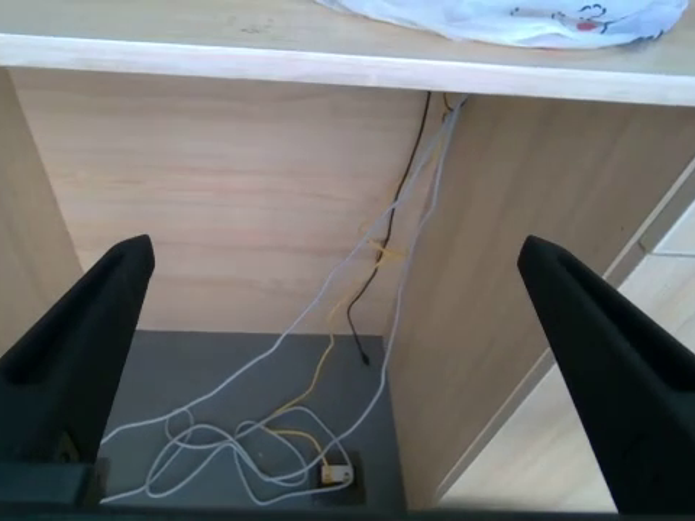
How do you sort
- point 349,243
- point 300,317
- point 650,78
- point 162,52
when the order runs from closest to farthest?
point 162,52 → point 650,78 → point 349,243 → point 300,317

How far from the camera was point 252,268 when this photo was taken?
3.743 feet

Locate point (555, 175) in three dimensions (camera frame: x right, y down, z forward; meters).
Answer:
(0.239, -0.097, 0.594)

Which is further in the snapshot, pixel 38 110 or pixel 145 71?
pixel 38 110

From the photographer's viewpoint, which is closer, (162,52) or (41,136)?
(162,52)

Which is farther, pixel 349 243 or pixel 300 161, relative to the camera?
pixel 349 243

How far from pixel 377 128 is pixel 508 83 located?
633 millimetres

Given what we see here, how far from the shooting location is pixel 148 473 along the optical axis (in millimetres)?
1048

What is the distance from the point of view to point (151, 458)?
1.069 metres

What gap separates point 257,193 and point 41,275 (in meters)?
0.446

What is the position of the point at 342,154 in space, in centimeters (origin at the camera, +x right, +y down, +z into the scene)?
(-1.0, -20.1, 94.3)

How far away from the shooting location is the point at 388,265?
1154mm

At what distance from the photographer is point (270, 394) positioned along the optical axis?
120.2 cm

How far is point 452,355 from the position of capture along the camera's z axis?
0.873m

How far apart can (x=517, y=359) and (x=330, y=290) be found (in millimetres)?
615

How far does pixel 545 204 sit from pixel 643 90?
12.24 inches

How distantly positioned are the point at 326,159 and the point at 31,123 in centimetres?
53.9

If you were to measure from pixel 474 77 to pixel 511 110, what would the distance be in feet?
1.475

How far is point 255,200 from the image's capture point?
3.293 feet

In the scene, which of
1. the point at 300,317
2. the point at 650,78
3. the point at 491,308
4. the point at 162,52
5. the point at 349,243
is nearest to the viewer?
the point at 162,52

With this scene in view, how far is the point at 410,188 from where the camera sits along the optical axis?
994 millimetres

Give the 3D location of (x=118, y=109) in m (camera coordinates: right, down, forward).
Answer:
(-0.403, -0.266, 0.838)

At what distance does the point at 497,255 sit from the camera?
0.726 m
